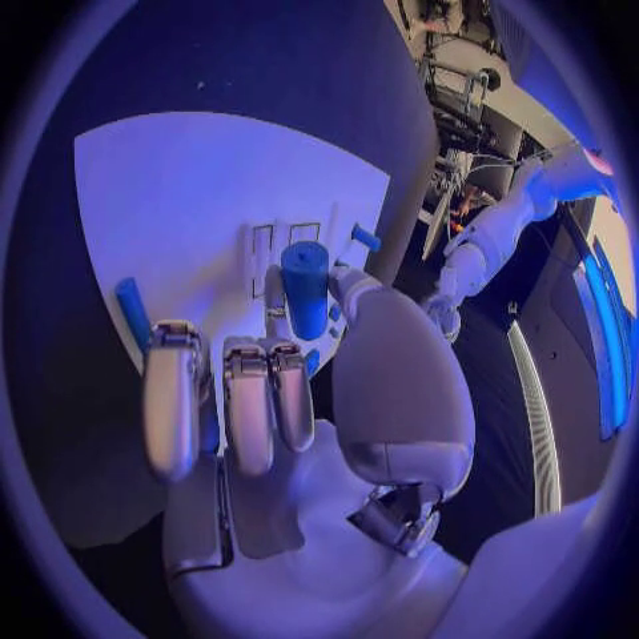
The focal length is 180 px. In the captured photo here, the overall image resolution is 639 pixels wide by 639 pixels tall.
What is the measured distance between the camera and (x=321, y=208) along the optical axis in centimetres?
18.9

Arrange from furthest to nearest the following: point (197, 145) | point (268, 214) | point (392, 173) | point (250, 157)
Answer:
point (392, 173)
point (268, 214)
point (250, 157)
point (197, 145)

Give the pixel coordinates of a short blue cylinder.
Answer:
[304,288]

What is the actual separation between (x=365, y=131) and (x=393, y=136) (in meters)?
0.10

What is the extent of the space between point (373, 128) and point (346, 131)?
2.52 inches

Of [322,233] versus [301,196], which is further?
[322,233]

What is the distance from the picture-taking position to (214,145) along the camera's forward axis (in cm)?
8.4

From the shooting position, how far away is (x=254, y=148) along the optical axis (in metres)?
0.10

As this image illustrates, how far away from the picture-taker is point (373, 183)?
24.5cm

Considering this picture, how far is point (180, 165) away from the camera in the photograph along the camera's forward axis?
0.243ft

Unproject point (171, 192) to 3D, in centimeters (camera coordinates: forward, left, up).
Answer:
(7.7, 8.8, 6.1)

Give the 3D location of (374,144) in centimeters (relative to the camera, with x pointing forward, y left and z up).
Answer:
(20.2, -8.5, 20.0)

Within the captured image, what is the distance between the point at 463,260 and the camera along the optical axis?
0.30 metres

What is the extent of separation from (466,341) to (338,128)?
1.94 m

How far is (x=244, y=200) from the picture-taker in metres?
0.12

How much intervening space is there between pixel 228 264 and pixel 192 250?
0.109ft

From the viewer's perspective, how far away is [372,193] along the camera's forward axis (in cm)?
25.6

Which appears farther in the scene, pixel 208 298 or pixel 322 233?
pixel 322 233
